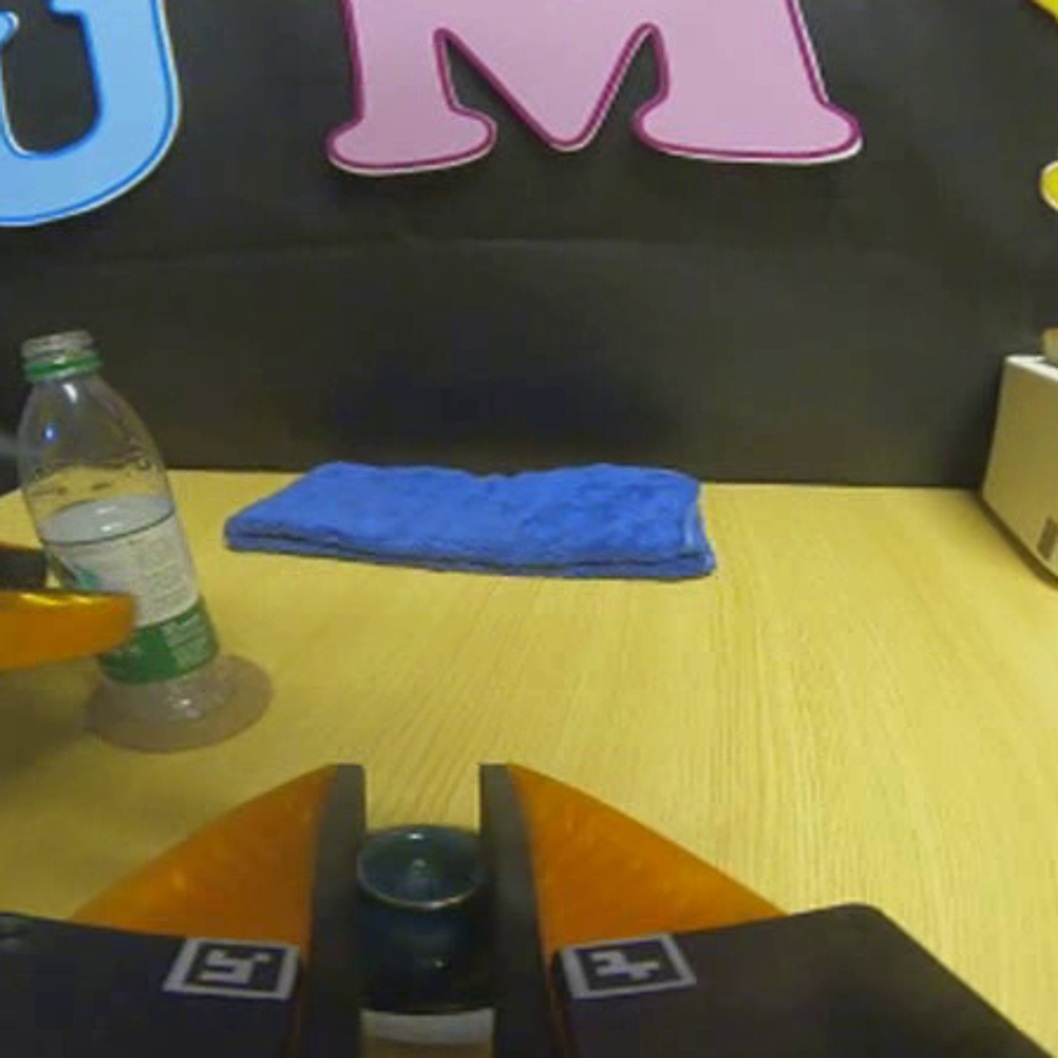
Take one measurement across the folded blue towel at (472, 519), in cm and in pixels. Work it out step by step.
Actual size ≈ 34.8 cm
Endpoints: (237, 514), (705, 524)
Size in pixels = √((705 − 237)² + (524 − 514)²) = 468 px
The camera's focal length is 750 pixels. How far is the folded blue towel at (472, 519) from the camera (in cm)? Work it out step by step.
Depth = focal length × actual size ÷ size in pixels = 750 × 34.8 ÷ 468 = 55.8 cm
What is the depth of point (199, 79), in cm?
50.9
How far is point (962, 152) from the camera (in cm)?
39.4
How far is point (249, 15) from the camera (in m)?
0.48
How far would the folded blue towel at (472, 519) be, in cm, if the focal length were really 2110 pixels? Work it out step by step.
Depth = focal length × actual size ÷ size in pixels = 2110 × 34.8 ÷ 468 = 156.9 cm
